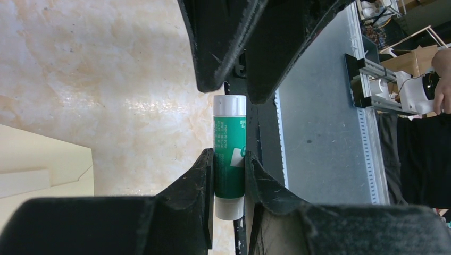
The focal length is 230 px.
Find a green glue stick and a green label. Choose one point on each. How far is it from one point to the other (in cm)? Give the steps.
Green glue stick: pixel (229, 105), depth ≈ 12.9 cm
Green label: pixel (229, 125), depth ≈ 12.9 cm
Difference across the image ≈ 1.1 cm
Depth difference = 12.9 - 12.9 = 0.0 cm
Straight-line distance = √(difference across the image² + depth difference²) = √(1.1² + 0.0²) = 1.1 cm
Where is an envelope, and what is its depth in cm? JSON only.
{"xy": [46, 164], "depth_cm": 23.5}
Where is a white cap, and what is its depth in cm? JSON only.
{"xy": [229, 205], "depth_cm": 13.4}
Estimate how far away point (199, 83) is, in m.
0.117
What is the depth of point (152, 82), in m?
0.322
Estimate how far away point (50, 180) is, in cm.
23.6
